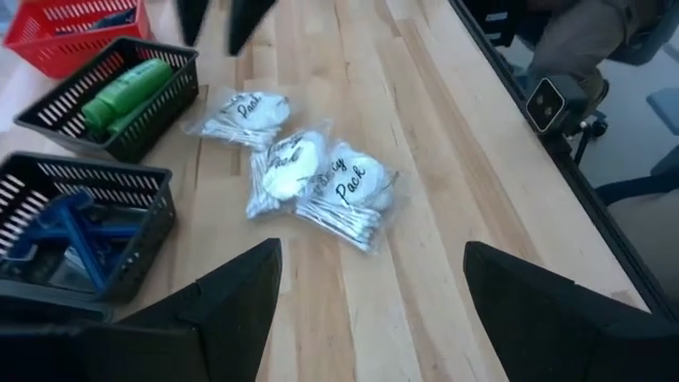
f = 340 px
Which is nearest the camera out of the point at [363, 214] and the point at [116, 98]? the point at [363, 214]
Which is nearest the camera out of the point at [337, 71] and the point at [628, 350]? the point at [628, 350]
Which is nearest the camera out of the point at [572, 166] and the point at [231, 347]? the point at [231, 347]
